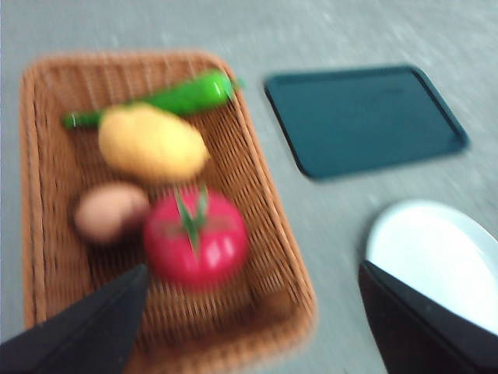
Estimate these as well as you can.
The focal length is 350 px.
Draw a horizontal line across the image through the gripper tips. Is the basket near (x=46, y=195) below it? no
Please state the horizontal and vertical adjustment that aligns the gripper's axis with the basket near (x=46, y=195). left: 16.3 centimetres / down: 3.2 centimetres
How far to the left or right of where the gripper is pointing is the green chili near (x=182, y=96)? left: 7.4 centimetres
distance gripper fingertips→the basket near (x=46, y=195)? about 22.5 centimetres
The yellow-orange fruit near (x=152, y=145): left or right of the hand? left
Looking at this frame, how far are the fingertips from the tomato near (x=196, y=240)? about 14.6 centimetres
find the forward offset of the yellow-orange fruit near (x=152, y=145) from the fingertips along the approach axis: about 19.7 centimetres
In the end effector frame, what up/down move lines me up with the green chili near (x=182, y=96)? up: 3.2 centimetres
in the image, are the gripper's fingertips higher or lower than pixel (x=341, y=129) lower
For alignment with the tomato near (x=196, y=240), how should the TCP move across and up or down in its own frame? left: 4.4 centimetres / down: 5.8 centimetres
